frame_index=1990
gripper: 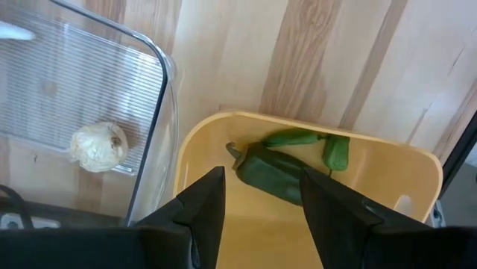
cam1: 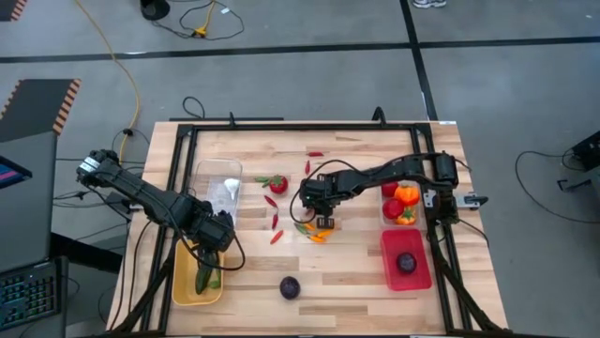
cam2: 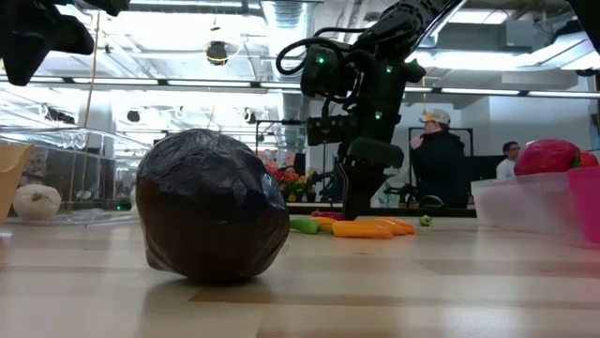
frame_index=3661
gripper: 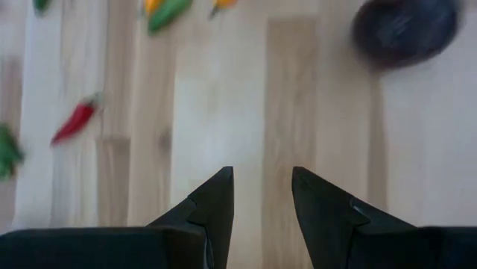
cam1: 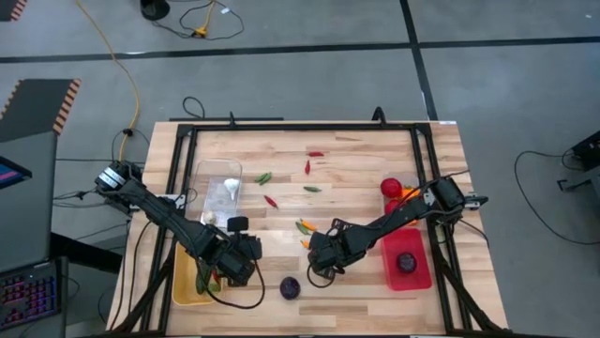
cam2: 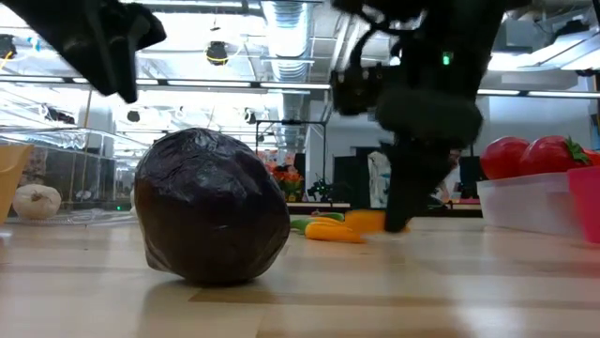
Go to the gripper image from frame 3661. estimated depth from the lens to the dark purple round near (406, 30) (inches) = 6
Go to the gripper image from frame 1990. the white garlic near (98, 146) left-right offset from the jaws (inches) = left: 5
